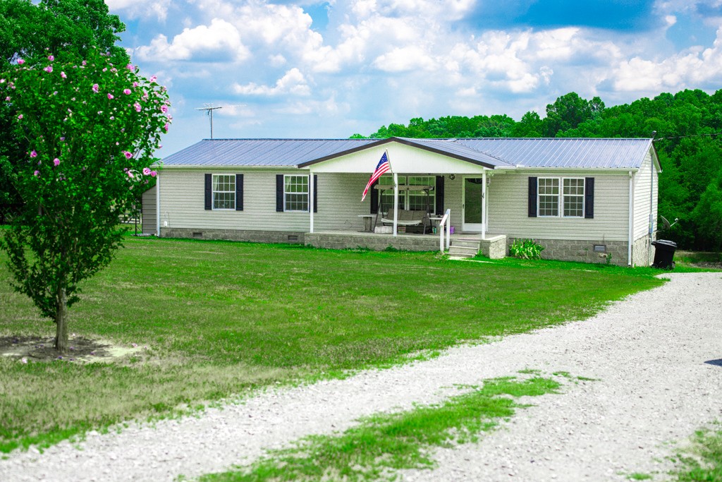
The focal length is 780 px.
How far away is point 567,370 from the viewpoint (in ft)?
29.6

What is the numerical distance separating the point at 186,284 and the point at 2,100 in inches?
238

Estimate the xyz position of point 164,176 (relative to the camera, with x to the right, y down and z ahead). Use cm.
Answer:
(-708, -231, 2825)

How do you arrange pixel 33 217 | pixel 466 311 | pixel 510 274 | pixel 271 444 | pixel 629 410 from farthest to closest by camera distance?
pixel 510 274 > pixel 466 311 > pixel 33 217 > pixel 629 410 > pixel 271 444

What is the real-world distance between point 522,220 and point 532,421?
18066mm

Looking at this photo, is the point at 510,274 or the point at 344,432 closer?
the point at 344,432

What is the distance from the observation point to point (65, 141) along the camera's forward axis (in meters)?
9.49

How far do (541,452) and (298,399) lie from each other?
2.49 meters

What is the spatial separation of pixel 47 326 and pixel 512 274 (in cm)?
1163

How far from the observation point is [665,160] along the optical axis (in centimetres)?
4094

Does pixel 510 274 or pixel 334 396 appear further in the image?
pixel 510 274

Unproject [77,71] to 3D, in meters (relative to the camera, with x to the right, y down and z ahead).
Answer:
(-3.47, -2.07, 9.59)

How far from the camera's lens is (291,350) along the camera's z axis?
9953mm

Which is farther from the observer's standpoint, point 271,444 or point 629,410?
point 629,410

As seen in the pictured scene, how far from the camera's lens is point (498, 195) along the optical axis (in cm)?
2477

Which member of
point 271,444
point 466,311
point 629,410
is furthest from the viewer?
point 466,311

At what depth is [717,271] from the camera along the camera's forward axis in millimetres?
27078

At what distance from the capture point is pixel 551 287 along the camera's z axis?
1722 centimetres

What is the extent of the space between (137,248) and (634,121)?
4257 centimetres

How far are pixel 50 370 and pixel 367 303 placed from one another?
6.53m

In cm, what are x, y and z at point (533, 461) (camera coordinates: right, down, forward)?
(131, 167, 596)

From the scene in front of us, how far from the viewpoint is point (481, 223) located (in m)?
25.2

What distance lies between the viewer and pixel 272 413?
711 centimetres
